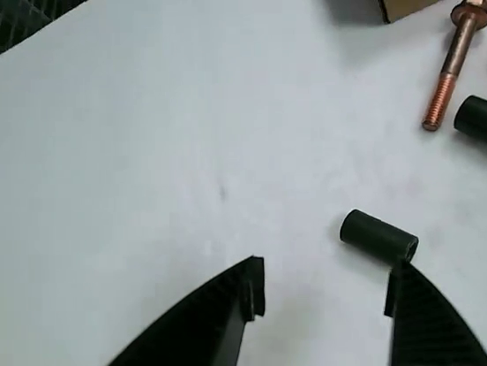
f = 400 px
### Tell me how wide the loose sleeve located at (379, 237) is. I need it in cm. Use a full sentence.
The breadth of the loose sleeve located at (379, 237) is about 1.7 centimetres.

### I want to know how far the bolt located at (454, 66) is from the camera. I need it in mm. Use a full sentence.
From the viewpoint of this photo, the bolt located at (454, 66) is 207 millimetres away.

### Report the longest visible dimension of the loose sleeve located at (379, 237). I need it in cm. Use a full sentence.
The object referred to as the loose sleeve located at (379, 237) is roughly 3.5 centimetres long.

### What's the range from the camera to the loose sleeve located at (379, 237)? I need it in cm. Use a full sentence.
From where the picture was taken, the loose sleeve located at (379, 237) is about 18.3 centimetres away.

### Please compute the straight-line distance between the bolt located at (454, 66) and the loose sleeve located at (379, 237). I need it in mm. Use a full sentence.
A string stretched from the bolt located at (454, 66) to the loose sleeve located at (379, 237) would measure 101 millimetres.

